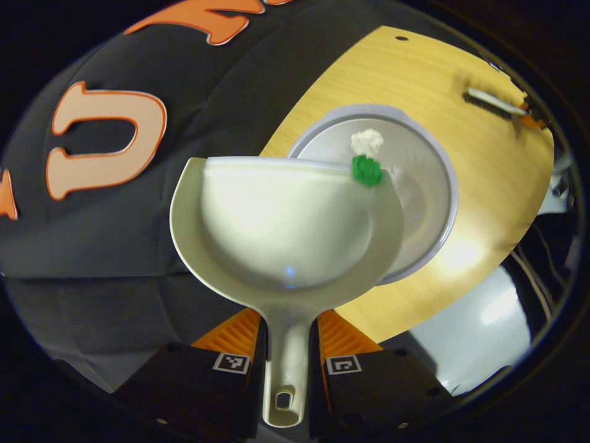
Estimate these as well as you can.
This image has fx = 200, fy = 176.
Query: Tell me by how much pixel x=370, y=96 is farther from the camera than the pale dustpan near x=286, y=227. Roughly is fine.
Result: 279 mm.
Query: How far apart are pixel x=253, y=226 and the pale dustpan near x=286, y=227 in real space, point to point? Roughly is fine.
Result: 29 mm.
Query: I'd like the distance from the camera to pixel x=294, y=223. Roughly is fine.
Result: 168 mm.
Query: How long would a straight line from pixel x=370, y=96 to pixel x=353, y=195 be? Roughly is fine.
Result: 516 mm.
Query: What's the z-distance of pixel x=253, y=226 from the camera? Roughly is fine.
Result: 166 mm.
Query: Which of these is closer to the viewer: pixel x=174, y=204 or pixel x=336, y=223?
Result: Pixel x=174, y=204.
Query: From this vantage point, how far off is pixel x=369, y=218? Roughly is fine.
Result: 170 mm.
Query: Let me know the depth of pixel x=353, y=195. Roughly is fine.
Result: 173 mm.
